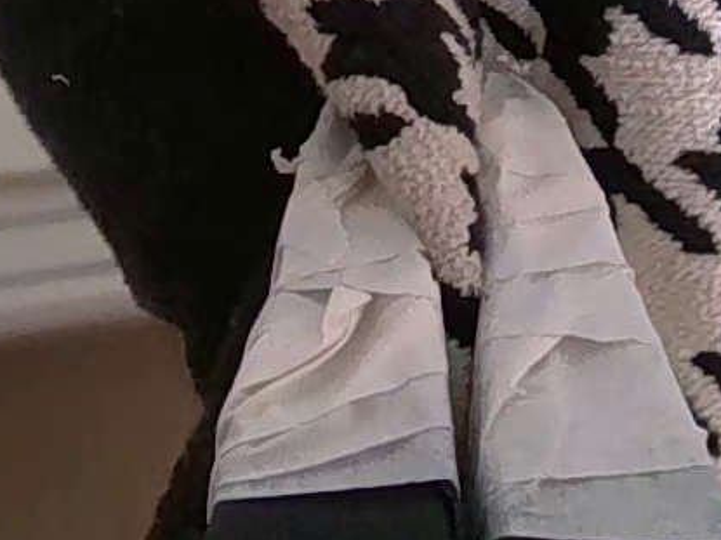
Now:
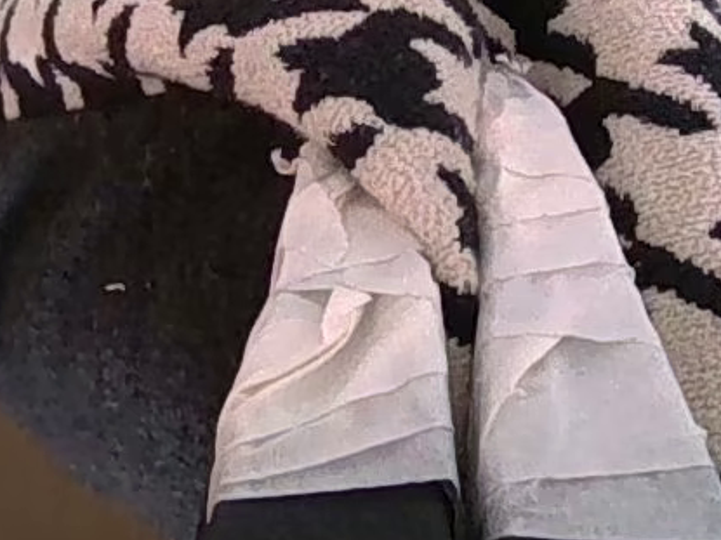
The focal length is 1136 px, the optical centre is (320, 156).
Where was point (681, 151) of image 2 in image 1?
moved
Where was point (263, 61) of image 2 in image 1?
moved
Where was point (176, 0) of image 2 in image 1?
moved
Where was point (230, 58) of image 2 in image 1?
moved
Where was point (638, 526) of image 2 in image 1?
on the gripper
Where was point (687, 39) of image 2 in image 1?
moved
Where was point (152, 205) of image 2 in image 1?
moved
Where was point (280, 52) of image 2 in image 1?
moved
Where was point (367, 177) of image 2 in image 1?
moved
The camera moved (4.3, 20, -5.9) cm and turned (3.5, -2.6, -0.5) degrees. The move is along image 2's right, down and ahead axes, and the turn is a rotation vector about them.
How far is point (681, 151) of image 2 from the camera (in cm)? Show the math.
Same point in image 1: it moved, so can't triangulate
Depth by eye ~ 11.9 cm
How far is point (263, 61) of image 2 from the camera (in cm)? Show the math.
Same point in image 1: it moved, so can't triangulate
Depth by eye ~ 12.0 cm
